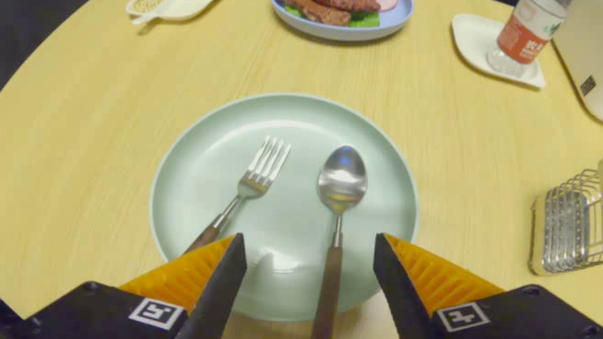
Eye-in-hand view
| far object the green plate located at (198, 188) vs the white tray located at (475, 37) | white tray |
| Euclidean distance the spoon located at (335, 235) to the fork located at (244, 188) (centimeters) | 8.3 |
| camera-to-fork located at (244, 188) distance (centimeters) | 23.9 |
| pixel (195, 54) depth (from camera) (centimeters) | 32.6 |
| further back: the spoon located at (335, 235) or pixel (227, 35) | pixel (227, 35) |
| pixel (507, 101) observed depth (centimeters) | 29.1 |
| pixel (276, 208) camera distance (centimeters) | 23.6 |
